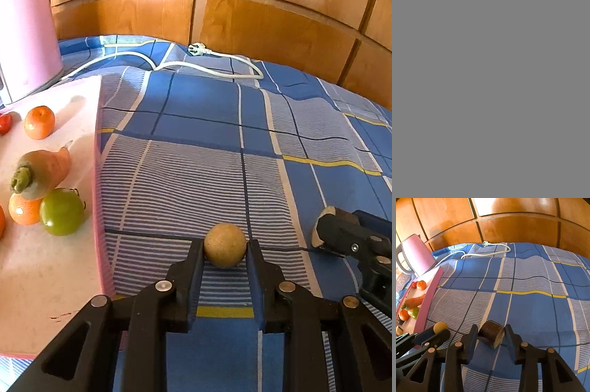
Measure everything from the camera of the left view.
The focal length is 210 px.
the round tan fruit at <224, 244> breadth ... 0.9 inches.
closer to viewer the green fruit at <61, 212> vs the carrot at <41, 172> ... The carrot.
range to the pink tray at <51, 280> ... 3.8 inches.
